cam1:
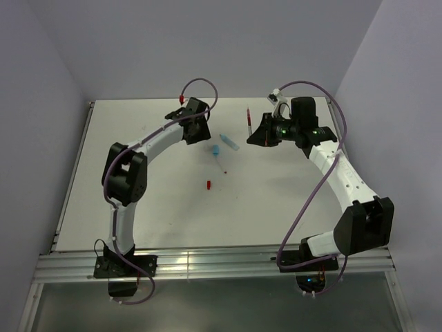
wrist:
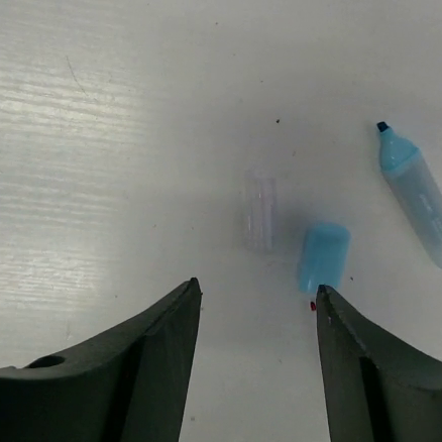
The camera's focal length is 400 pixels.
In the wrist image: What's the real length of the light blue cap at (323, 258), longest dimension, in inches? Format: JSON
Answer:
{"estimate_in": 1.6}
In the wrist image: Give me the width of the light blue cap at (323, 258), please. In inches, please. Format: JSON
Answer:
{"estimate_in": 1.0}
